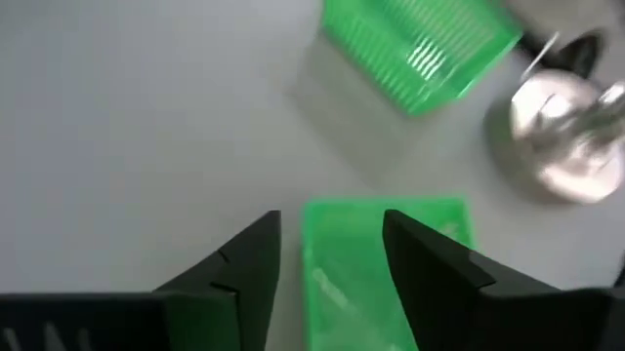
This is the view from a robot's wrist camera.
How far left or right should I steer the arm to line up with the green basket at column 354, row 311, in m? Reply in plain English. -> The side-to-side move that centers the gripper on the green basket at column 354, row 311 is 0.021 m right.
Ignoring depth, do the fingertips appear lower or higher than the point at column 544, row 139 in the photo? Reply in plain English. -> In the photo, the fingertips appear lower than the point at column 544, row 139.
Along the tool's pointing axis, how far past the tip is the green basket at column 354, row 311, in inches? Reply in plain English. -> Projected onto the approach axis, the distance from the fingertips to the green basket at column 354, row 311 comes to 3.2 in.
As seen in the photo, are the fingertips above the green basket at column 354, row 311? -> Yes.
